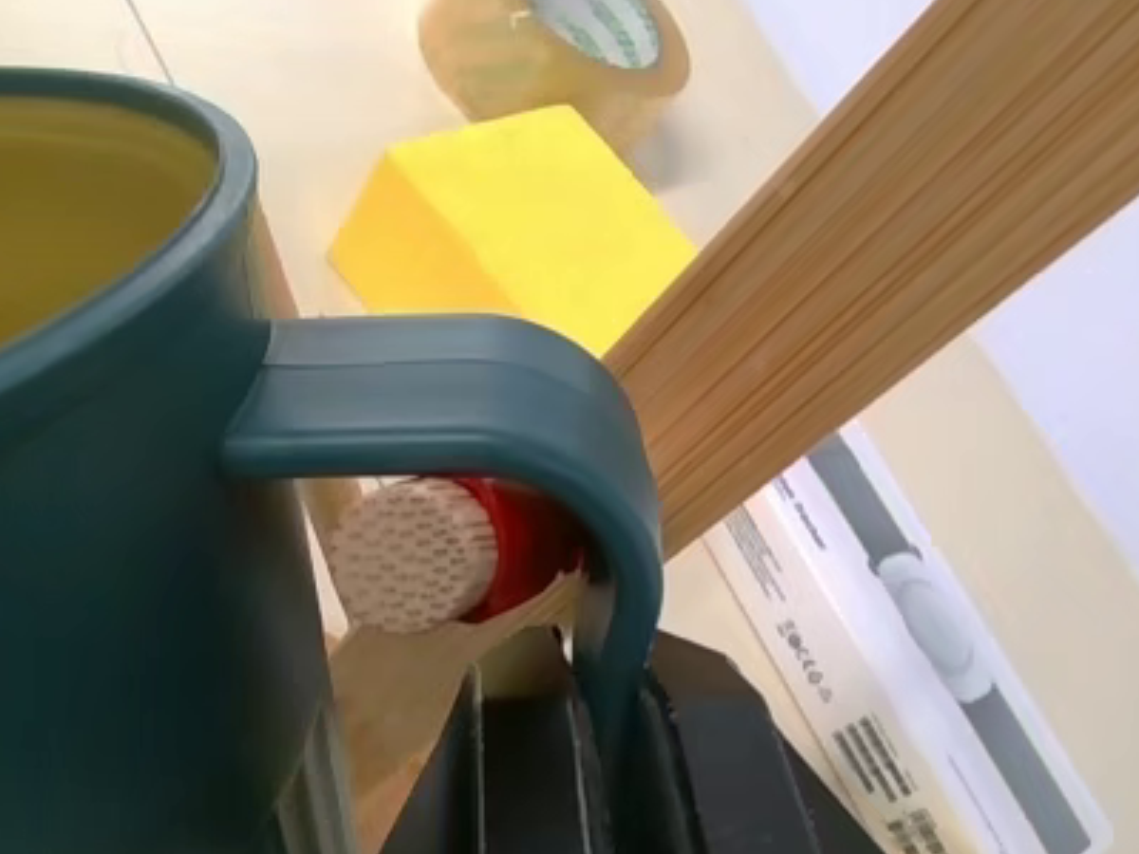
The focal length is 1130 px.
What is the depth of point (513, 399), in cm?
7.2
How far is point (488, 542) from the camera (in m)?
0.080
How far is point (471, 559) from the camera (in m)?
0.079
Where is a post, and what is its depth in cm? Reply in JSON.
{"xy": [929, 226], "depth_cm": 9.4}
